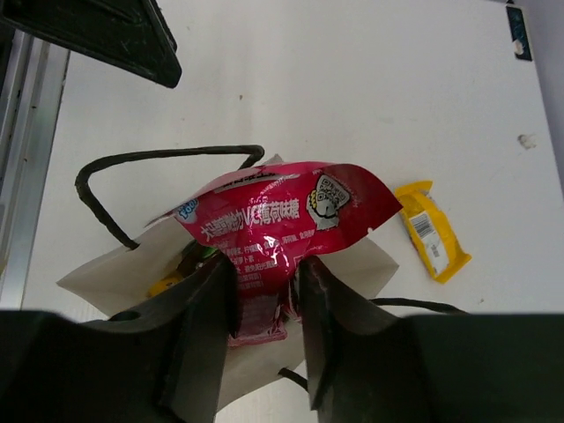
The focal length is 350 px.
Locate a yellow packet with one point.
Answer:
[163, 285]

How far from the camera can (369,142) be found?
1.542 feet

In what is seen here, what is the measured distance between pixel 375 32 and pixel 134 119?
376 mm

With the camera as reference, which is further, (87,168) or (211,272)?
(87,168)

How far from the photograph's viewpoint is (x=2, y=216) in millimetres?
358

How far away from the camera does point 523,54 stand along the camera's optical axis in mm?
577

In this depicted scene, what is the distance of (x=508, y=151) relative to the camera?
51.8 centimetres

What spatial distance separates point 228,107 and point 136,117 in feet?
0.37

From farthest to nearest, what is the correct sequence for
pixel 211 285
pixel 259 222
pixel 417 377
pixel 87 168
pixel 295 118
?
pixel 295 118 > pixel 87 168 > pixel 259 222 > pixel 211 285 > pixel 417 377

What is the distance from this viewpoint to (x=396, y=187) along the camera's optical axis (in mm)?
461

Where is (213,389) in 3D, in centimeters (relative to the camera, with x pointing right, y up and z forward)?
(-2.2, -5.5, 11.0)

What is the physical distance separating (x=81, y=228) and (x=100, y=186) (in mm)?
50

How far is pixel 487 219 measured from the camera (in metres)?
0.48

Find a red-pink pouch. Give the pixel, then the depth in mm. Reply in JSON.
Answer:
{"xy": [278, 220], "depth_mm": 126}

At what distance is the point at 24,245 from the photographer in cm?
35.5

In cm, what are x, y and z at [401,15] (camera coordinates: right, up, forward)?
(18.9, 31.9, 54.2)

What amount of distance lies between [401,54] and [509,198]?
26.8 centimetres

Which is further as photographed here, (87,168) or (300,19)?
(300,19)

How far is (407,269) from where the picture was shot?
43.5 centimetres
